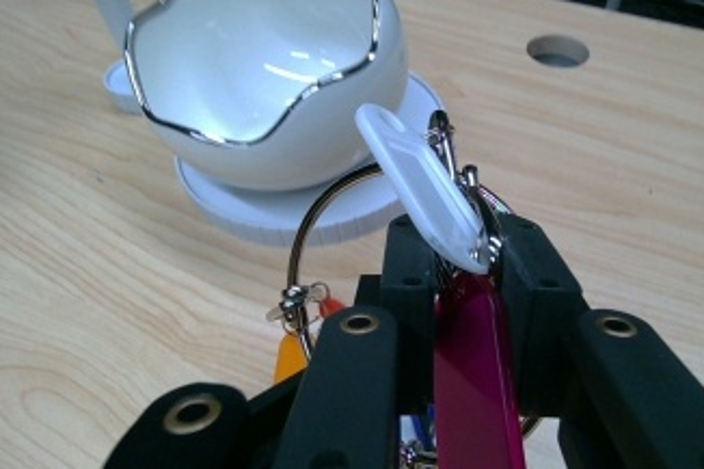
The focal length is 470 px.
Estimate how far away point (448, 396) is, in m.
0.082
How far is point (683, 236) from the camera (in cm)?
25.6
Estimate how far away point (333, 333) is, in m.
0.069
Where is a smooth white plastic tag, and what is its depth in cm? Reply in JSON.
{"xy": [443, 217], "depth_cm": 9.6}
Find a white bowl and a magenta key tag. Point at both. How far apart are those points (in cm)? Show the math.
White bowl: at (262, 55), depth ~ 28.0 cm
Magenta key tag: at (478, 435), depth ~ 7.5 cm
Offset in the image plane ~ 17.5 cm
Depth offset = 28.0 - 7.5 = 20.5 cm
Straight-line distance = sqrt(offset in the image plane**2 + depth offset**2) = sqrt(17.5**2 + 20.5**2) = 27.0 cm
